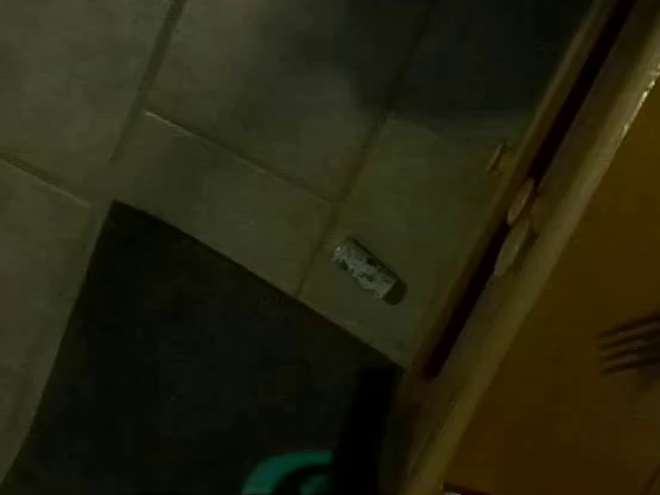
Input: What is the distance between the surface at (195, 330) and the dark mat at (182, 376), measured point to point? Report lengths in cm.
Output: roughly 7.5 cm
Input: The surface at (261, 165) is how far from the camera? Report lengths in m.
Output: roughly 1.190 m
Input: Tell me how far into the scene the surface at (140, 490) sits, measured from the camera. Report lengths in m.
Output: roughly 1.348 m
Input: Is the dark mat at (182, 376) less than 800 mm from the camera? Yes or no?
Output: no
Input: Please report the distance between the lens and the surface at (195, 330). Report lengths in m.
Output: roughly 1.267 m
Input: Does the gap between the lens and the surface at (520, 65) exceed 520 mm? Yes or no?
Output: yes
